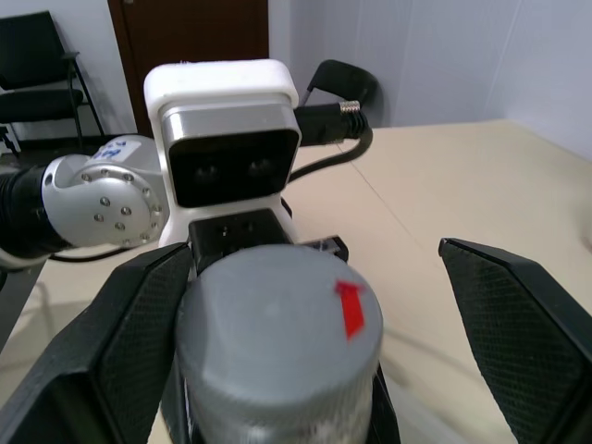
Is the breadth of the grey lid seen at (264,346) smaller than 1 inch? Return a boolean. False
So how far away from us is the grey lid seen at (264,346) in this picture in inches? 2.8 inches
